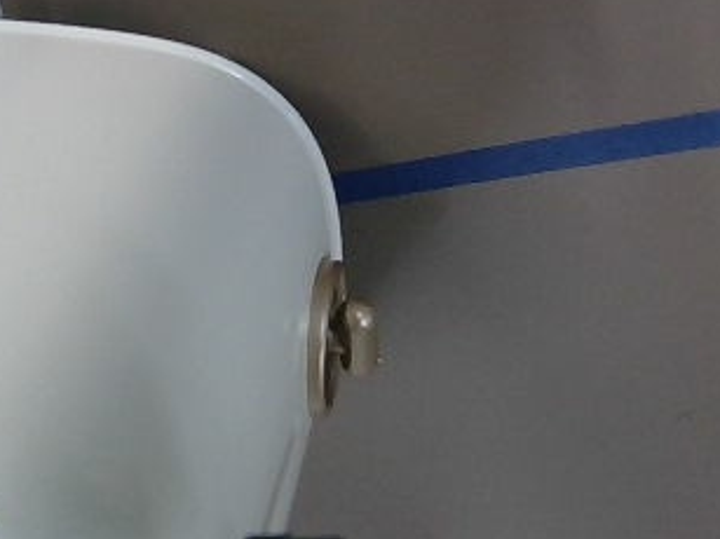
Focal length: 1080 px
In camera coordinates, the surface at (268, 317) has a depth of 23cm.
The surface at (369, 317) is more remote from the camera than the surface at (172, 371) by 7cm.
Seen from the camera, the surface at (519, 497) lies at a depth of 36cm.
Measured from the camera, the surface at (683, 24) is 26cm away.
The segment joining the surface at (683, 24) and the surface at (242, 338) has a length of 13cm.
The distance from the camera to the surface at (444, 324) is 32cm.
